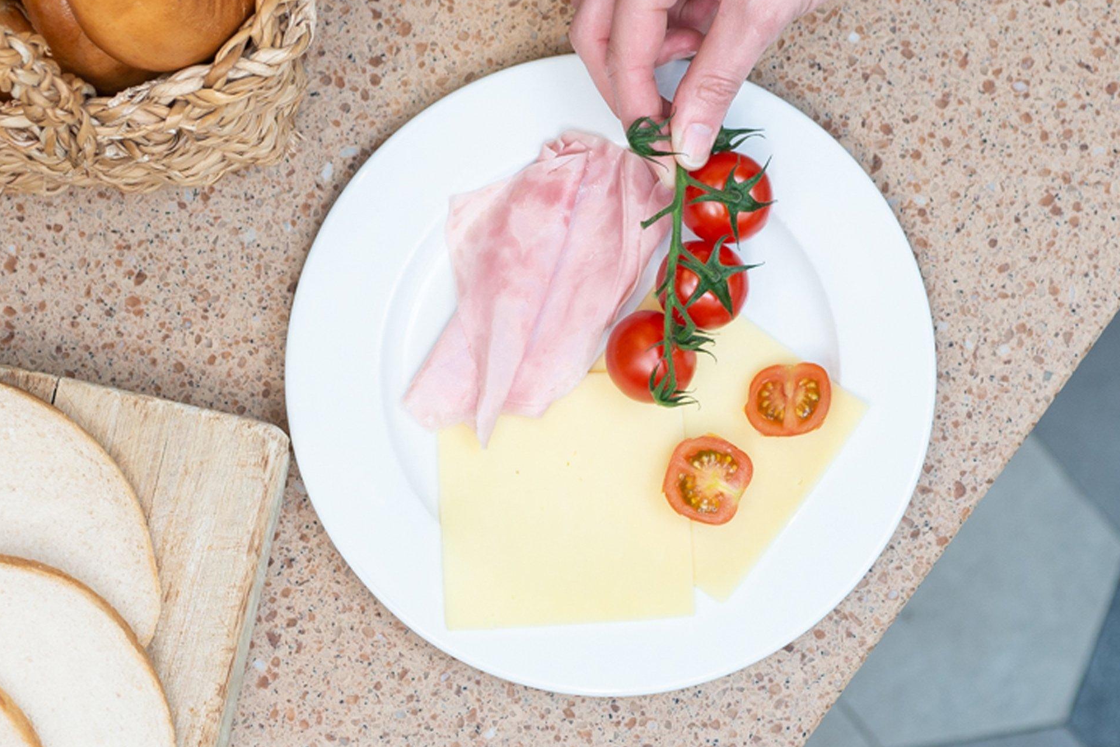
Measure the width of the sliced ham at (538, 280) from the image.
1: 145 mm 2: 37 mm 3: 73 mm 4: 19 mm
3

So how long's the sliced ham at (538, 280)?
1: 605 mm 2: 1327 mm 3: 126 mm 4: 276 mm
3

Camera-to-white plate at (789, 296) range?
1: 603 mm 2: 396 mm
1

Work out how far the bagel at (56, 2) is from the camera's viewpoint.
1: 508 mm 2: 309 mm
1

How long is the cheese slice at (762, 451) please?
1: 867 mm 2: 203 mm 3: 98 mm 4: 420 mm
3

Does the width of the white plate at (789, 296) exceed 300 mm?
1: No 2: Yes
1

How far would I have to move to get from the bagel at (56, 2) to the sliced ham at (538, 280) in a straight line?
1: 464 mm 2: 302 mm 3: 197 mm
3

